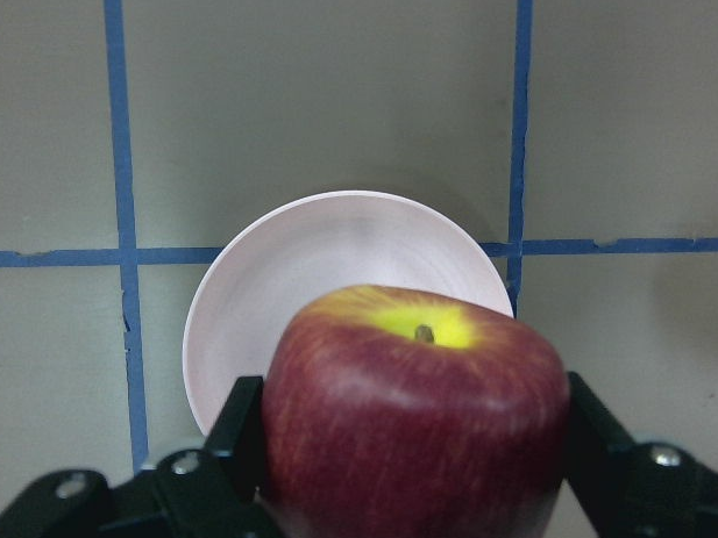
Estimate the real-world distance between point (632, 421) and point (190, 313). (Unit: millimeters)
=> I'd say 304 mm.
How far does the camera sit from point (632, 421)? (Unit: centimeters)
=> I'd say 37.6 cm.
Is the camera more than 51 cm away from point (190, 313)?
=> no
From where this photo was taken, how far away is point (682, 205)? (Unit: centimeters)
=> Maybe 35.7 cm.
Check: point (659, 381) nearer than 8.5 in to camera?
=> no
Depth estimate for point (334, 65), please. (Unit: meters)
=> 0.321 m from the camera.
